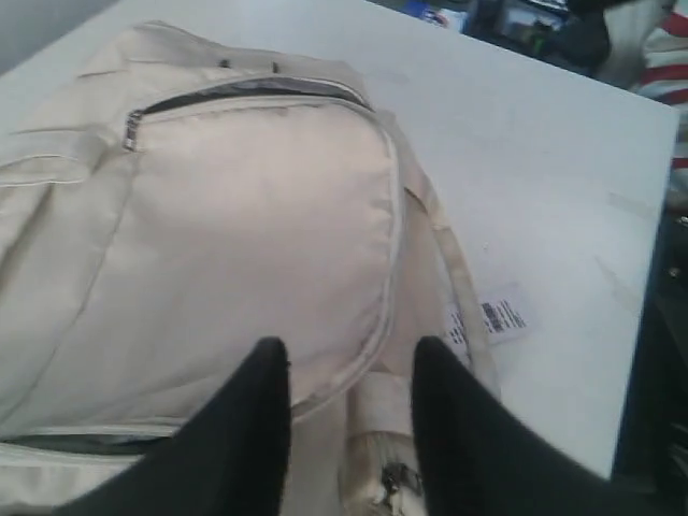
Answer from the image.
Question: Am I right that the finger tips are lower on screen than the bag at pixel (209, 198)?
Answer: Yes

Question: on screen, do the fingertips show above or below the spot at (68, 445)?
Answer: Above

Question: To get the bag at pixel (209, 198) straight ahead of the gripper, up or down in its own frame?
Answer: Down

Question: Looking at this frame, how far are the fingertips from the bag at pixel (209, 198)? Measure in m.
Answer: 0.312 metres

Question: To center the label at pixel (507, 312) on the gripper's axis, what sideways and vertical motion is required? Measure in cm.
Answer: Right 15.3 centimetres, then down 17.0 centimetres

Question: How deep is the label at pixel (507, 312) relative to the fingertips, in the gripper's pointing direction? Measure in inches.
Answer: 13.3 inches

